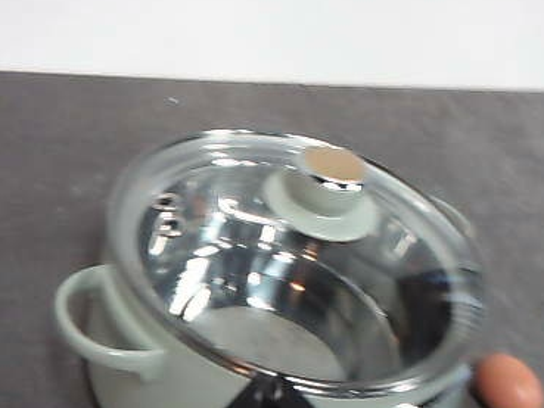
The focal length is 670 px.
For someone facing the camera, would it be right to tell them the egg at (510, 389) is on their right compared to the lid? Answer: no
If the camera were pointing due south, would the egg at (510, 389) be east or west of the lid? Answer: west
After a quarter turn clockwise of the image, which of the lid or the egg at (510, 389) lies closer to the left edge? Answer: the egg
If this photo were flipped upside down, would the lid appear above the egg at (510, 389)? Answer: no
